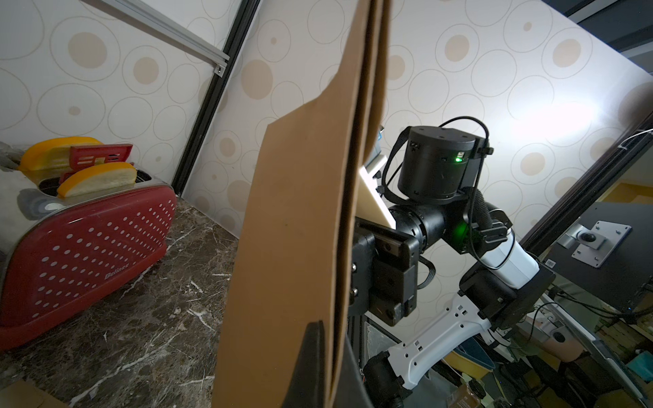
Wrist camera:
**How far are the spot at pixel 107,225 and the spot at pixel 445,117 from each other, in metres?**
0.765 m

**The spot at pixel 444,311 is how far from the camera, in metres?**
0.455 m

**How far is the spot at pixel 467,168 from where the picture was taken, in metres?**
0.214 m

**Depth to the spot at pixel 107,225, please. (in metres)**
0.336 m

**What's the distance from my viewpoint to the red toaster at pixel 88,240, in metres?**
0.318 m

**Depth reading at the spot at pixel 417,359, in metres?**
0.439 m

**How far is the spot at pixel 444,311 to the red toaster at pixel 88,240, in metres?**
0.605 m

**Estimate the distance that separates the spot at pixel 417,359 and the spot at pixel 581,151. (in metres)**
0.663 m

